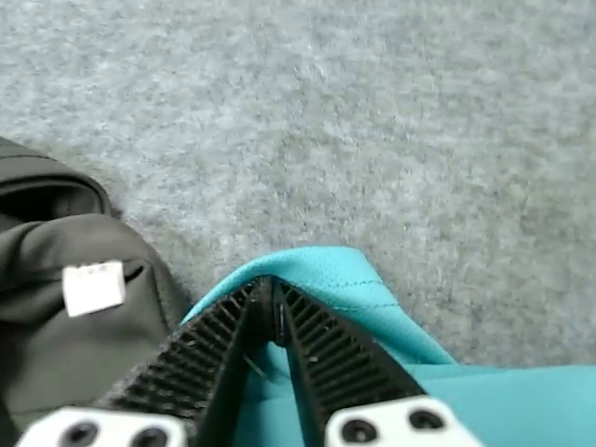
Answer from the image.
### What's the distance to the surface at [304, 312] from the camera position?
about 113 mm

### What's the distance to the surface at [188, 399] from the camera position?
about 82 mm

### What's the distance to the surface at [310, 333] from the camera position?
about 103 mm

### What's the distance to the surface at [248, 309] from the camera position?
about 118 mm

